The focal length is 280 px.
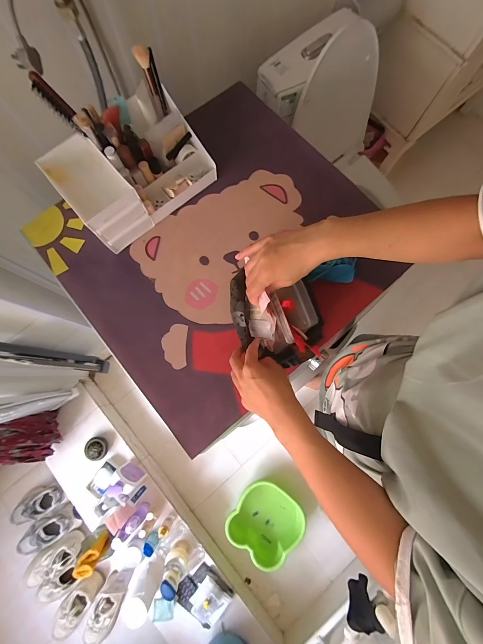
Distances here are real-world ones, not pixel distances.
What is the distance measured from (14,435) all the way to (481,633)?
1.14m

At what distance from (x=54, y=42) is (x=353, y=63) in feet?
2.34

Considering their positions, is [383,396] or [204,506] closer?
[383,396]

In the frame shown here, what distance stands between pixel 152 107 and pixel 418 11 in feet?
3.31

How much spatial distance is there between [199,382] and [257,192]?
0.39 metres

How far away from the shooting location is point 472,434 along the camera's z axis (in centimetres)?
22.9

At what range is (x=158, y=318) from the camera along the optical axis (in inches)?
20.27

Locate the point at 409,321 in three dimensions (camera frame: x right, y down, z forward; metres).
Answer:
(0.727, -0.003, 1.197)

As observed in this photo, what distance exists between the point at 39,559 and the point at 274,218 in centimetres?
145.3

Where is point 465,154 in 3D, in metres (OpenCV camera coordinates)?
(1.163, -0.869, 1.438)

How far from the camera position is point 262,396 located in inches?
14.45

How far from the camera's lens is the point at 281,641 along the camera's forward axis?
0.96 meters

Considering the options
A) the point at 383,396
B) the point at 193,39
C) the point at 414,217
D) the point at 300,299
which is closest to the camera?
the point at 414,217

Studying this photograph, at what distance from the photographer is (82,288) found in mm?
532

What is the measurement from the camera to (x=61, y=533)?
3.428 ft

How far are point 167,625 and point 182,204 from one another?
1314 mm

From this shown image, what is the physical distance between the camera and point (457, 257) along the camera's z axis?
331mm

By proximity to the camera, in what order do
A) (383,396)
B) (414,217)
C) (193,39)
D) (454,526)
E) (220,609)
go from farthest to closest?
(220,609) → (193,39) → (383,396) → (414,217) → (454,526)

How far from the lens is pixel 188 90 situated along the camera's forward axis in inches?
28.30

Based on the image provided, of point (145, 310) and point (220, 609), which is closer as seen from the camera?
point (145, 310)

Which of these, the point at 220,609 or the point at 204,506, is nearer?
the point at 220,609

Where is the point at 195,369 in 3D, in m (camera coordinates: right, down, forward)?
(-0.082, 0.085, 0.497)

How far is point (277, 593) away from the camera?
3.425 ft
